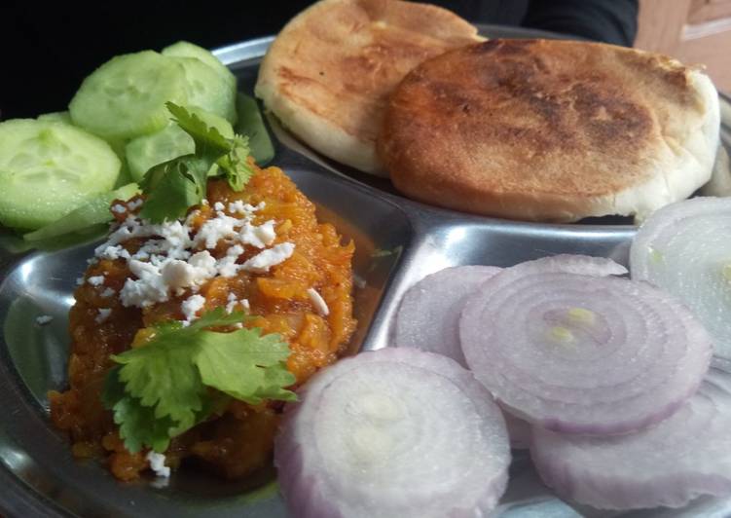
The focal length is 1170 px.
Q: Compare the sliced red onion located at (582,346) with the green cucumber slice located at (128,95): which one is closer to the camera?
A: the sliced red onion
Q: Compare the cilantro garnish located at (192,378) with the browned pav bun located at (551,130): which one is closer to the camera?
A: the cilantro garnish
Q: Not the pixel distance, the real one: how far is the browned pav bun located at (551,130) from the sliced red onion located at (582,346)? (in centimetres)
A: about 9.3 centimetres
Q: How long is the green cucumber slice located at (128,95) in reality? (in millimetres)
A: about 36 millimetres
